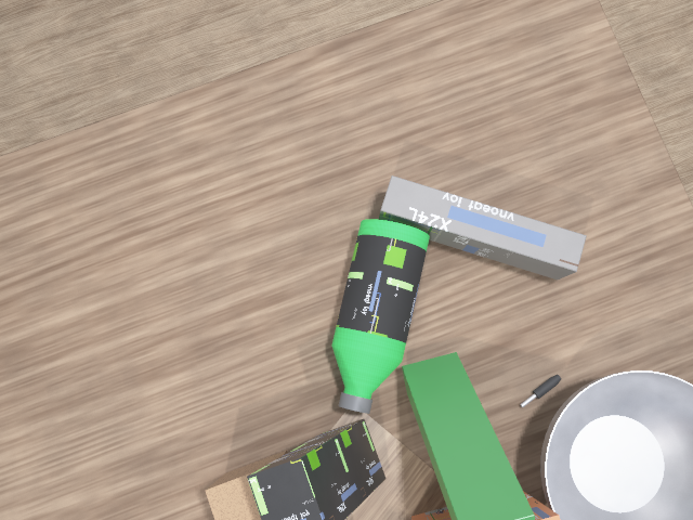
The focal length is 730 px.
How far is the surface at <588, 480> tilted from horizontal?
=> 0 degrees.
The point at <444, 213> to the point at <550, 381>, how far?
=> 19.4 cm.
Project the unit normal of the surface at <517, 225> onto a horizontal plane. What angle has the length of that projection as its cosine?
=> 90 degrees.
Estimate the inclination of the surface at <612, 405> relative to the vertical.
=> 54 degrees.
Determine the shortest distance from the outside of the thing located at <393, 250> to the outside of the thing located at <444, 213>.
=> 0.5 cm.
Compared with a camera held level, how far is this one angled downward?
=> 81 degrees.
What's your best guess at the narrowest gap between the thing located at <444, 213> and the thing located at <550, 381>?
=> 9.3 cm.
